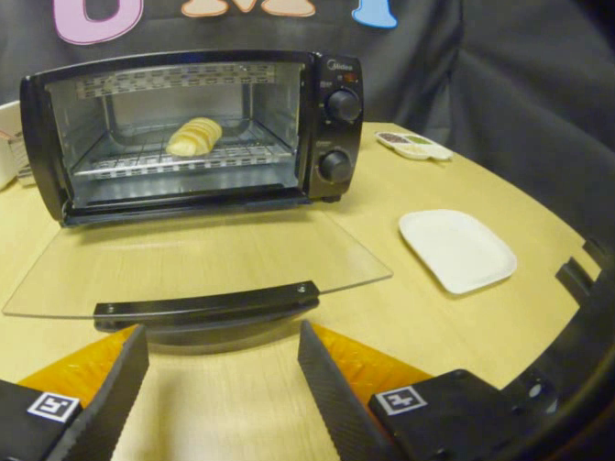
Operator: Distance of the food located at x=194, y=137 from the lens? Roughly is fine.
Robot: 28 cm
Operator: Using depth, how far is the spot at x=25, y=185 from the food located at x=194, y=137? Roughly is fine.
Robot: 37 cm
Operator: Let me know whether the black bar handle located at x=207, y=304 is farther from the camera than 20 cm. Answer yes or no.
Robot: No
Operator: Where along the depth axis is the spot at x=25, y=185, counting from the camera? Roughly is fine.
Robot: 34 cm
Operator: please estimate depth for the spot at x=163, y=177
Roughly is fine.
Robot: 30 cm
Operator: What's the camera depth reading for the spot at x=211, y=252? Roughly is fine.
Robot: 28 cm
